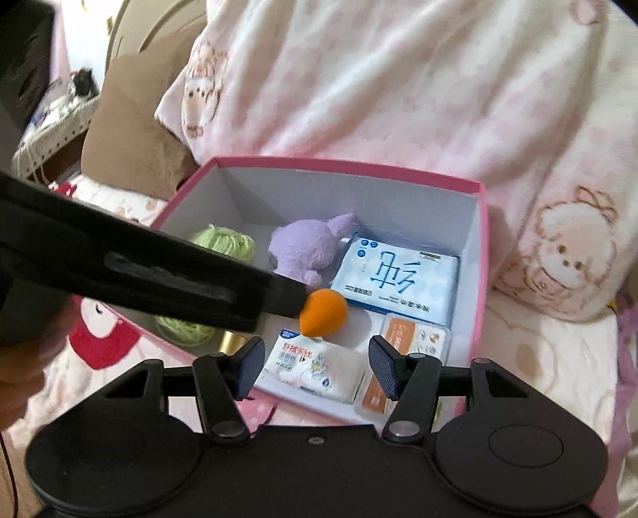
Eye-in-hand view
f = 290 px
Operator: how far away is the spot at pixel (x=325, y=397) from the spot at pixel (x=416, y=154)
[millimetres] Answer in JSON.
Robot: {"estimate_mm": 233}
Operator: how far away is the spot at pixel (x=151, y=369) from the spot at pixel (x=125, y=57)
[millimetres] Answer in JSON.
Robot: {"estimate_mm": 914}
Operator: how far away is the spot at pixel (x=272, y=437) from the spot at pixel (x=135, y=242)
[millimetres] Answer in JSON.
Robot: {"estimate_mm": 54}
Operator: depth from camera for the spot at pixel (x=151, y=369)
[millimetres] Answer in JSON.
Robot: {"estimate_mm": 80}
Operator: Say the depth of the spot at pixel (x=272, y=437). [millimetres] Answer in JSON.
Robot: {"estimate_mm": 56}
